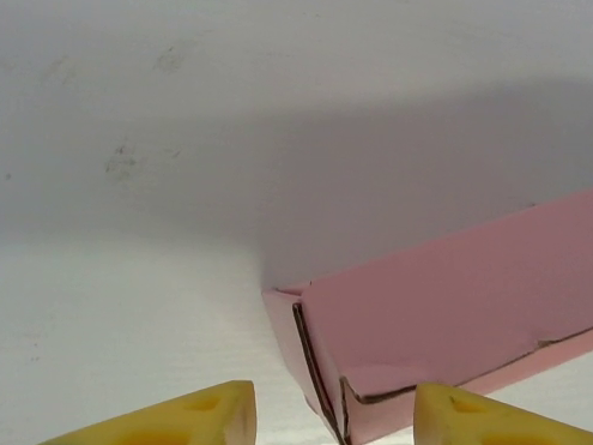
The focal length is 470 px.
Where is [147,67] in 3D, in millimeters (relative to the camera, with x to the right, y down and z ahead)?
(-66, -69, 215)

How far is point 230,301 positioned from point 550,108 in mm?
196

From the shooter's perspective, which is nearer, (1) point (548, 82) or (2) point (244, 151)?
(2) point (244, 151)

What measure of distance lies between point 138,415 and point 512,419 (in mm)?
60

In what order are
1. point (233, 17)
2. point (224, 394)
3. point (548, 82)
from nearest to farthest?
point (224, 394) → point (233, 17) → point (548, 82)

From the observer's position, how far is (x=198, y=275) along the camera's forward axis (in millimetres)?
211

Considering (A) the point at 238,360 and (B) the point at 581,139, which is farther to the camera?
(B) the point at 581,139

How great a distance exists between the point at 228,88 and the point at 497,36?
0.479 feet

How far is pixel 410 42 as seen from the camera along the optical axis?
0.236 meters

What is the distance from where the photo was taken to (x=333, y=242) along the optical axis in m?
0.221

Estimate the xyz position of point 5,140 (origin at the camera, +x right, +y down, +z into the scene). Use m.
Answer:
(-0.122, -0.034, 0.204)

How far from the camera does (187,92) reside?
8.54 inches

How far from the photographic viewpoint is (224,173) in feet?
0.709

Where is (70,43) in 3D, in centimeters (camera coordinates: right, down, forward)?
(-9.8, -7.8, 21.1)

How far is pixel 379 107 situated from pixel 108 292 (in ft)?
0.495

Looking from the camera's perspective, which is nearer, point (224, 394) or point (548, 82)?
point (224, 394)

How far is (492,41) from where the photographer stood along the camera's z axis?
0.244 m

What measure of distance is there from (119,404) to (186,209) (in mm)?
88

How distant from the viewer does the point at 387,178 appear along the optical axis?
0.748ft

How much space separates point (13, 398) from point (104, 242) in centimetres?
7.2

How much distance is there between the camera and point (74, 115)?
0.685ft

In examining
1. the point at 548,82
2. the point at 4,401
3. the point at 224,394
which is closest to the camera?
the point at 224,394

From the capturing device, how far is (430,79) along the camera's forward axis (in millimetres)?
236
